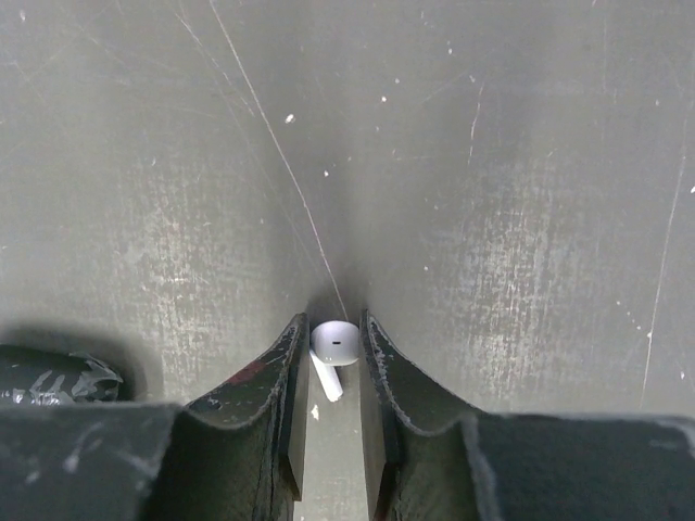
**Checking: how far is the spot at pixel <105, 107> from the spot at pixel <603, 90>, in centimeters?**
~16 cm

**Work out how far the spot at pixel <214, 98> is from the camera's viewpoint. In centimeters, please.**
~13 cm

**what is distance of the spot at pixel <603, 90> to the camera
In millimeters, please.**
~127 mm

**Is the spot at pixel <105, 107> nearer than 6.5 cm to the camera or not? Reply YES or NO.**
NO

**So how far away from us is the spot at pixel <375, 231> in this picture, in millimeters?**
~142 mm

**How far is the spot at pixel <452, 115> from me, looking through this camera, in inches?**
~5 in

